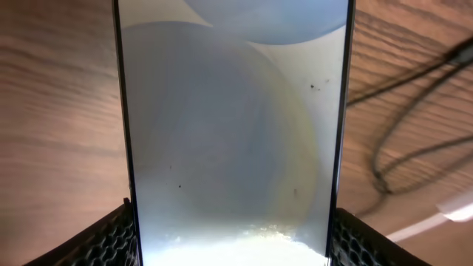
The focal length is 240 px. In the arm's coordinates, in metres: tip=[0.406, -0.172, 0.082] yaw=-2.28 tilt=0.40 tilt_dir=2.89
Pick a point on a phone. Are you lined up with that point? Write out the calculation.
Phone: at (233, 63)
Going straight down, the gripper lands at: (234, 218)
Offset right in the image ≈ 0.004 m
Offset up in the image ≈ 0.052 m
Image right, in the arm's axes = (cos(yaw), sin(yaw)) = (cos(-2.28), sin(-2.28)) = (-0.651, -0.759)
Image up, in the arm's axes = (-sin(yaw), cos(yaw)) = (0.759, -0.651)
Move = offset right · image right + offset up · image up = 0.004 · (-0.651, -0.759) + 0.052 · (0.759, -0.651) = (0.037, -0.037) m
New position = tip + move = (0.406, -0.172) + (0.037, -0.037) = (0.443, -0.209) m
Distance to move = √(0.037² + (-0.037)²) = 0.052 m
Lined up (within 0.02 m)? 0.052 ≥ 0.02, so no
